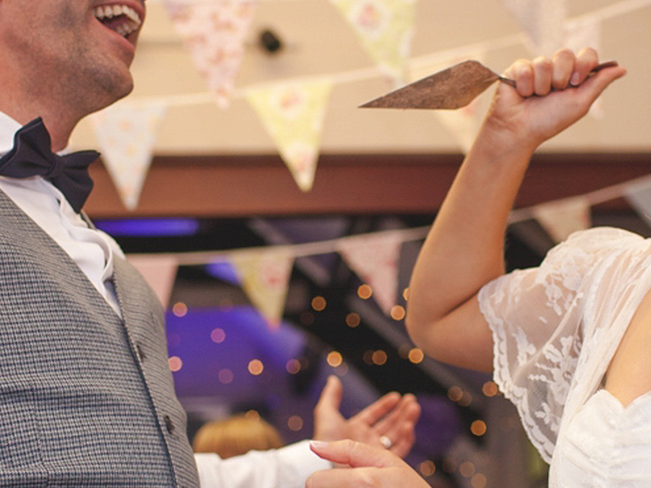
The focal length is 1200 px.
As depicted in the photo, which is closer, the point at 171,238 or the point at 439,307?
the point at 439,307

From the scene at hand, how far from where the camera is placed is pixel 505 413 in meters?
4.67

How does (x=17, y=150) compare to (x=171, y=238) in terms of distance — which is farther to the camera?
(x=171, y=238)

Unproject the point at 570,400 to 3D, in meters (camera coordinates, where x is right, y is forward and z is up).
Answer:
(0.33, 1.60, -0.21)

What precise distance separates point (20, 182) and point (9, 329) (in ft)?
1.19

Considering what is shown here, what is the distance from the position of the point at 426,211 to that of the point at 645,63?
103 cm

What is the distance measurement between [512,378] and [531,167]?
295 centimetres

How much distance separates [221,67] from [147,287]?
5.21 ft

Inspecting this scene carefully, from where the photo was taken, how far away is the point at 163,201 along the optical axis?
454 cm

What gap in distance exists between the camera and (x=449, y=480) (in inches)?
183

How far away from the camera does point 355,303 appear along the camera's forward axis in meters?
4.78

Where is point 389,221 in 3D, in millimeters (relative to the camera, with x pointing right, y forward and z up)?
(253, 4661, 88)

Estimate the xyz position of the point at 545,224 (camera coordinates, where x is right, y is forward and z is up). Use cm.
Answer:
(79, 424, 7)

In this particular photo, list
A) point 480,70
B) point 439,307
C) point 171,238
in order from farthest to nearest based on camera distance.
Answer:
1. point 171,238
2. point 439,307
3. point 480,70

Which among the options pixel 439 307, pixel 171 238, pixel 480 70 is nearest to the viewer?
pixel 480 70

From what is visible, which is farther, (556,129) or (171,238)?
(171,238)

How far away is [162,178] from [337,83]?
0.75m

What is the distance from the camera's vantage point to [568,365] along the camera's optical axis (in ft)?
5.65

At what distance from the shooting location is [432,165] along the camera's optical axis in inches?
182

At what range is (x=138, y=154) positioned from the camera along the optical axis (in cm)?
365

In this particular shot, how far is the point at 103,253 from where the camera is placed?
1.77m

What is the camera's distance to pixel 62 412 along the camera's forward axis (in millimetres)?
1470

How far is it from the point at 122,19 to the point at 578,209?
2534 mm
